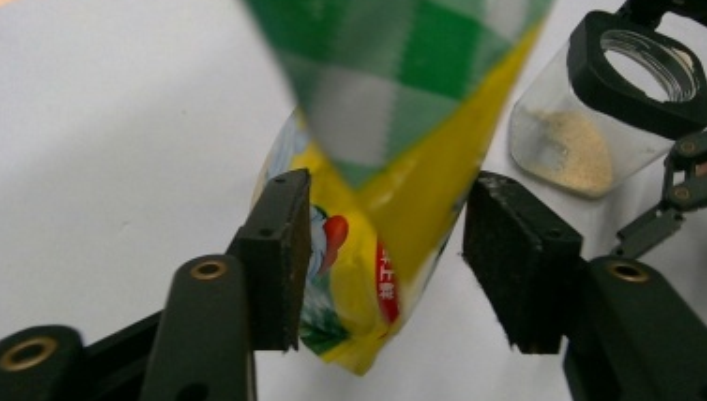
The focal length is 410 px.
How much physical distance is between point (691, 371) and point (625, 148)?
217mm

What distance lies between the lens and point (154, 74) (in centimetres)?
24.6

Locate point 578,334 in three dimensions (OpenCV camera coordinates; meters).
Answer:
(0.040, 0.024, 0.073)

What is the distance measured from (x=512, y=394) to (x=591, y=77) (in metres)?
0.165

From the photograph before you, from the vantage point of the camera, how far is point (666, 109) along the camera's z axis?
0.672 feet

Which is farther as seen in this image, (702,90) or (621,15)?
(621,15)

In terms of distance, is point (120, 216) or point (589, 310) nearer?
point (589, 310)

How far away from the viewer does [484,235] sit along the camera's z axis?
0.318 feet

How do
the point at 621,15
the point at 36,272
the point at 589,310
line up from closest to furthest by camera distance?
the point at 589,310 → the point at 36,272 → the point at 621,15

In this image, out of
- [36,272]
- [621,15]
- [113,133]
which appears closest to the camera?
[36,272]

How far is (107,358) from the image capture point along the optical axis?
0.209 ft

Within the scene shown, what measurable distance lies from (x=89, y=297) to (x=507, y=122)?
276 millimetres

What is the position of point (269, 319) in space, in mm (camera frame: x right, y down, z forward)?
(-16, 23, 78)

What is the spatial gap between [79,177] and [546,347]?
221 millimetres

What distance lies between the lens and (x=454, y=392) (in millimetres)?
194

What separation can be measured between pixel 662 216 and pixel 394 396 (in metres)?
0.149

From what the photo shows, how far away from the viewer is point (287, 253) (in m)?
0.078

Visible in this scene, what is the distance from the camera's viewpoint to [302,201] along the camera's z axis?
0.092m

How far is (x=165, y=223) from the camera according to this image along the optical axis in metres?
0.203

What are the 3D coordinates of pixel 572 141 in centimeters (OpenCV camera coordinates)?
(12.8, -3.5, 23.8)

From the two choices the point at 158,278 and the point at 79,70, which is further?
the point at 79,70

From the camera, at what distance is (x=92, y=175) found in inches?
8.13

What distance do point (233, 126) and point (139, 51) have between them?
0.269 feet
